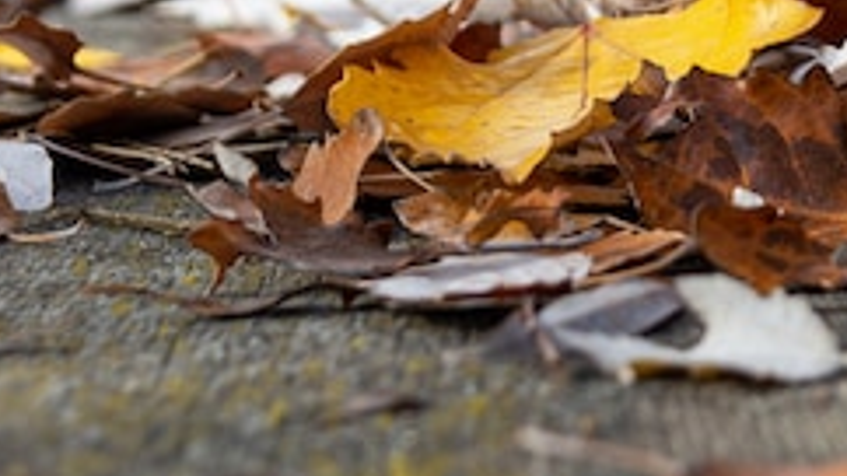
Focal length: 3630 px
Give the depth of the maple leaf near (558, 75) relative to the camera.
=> Approximately 66.9 centimeters.
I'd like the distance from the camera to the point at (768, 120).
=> Approximately 61.5 centimeters.
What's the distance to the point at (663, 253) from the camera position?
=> Approximately 59.4 centimeters.
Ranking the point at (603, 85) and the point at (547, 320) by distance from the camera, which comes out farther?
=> The point at (603, 85).
